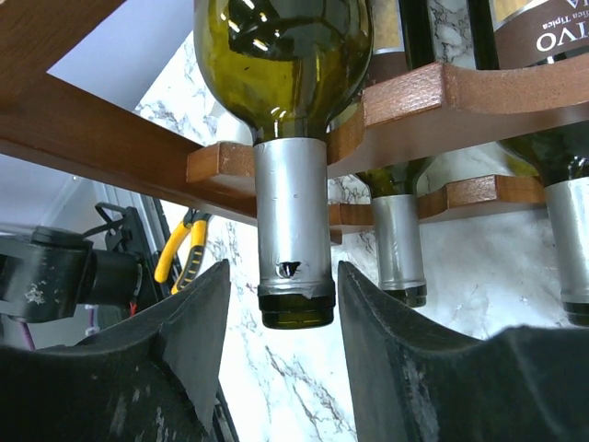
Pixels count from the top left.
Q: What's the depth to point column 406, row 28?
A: around 8.5 in
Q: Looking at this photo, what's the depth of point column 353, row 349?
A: around 4.2 in
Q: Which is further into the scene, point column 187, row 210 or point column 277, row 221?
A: point column 187, row 210
